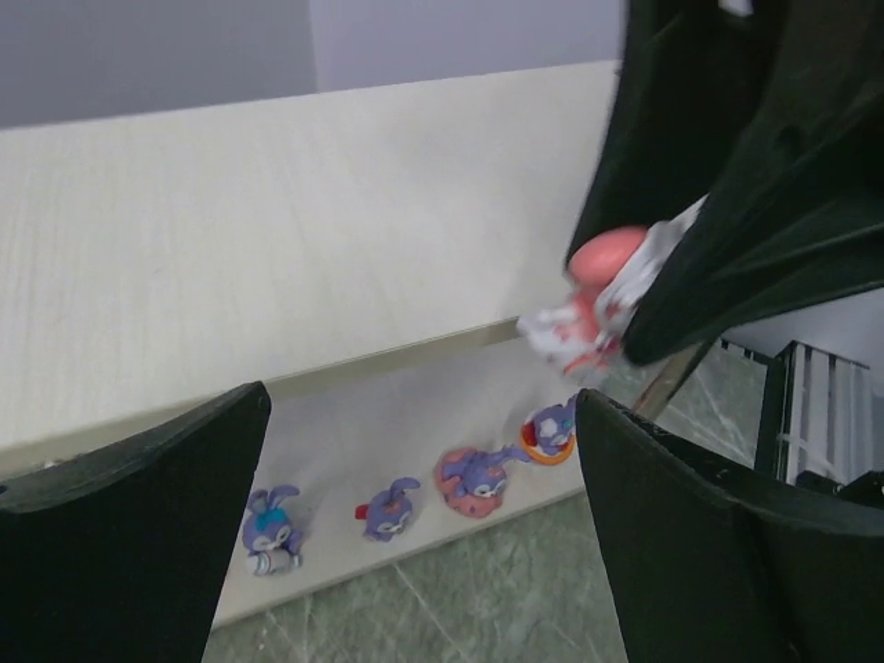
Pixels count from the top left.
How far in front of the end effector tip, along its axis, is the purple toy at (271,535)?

55 millimeters

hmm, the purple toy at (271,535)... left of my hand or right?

left

